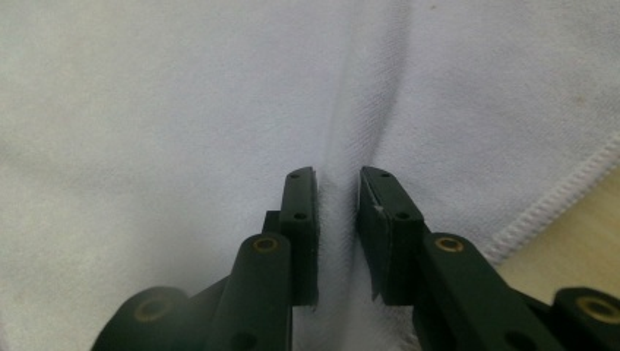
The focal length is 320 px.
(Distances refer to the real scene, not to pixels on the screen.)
Prompt: Report the point-to-point distance between the point at (x=375, y=146) and the point at (x=592, y=63).
Response: 3.4 inches.

Prompt: Using depth, how far is the point at (x=277, y=193) from the point at (x=133, y=106)?
Response: 4.1 inches.

Prompt: Now find how far the point at (x=420, y=225) is from the point at (x=60, y=62).
Response: 9.1 inches.

Prompt: Please identify which of the point at (x=60, y=62) and the point at (x=155, y=139) is nearest the camera.
Response: The point at (x=155, y=139).

Prompt: How much further from the camera does the point at (x=133, y=106) appear to be than the point at (x=277, y=193)?
Response: 1.9 inches.

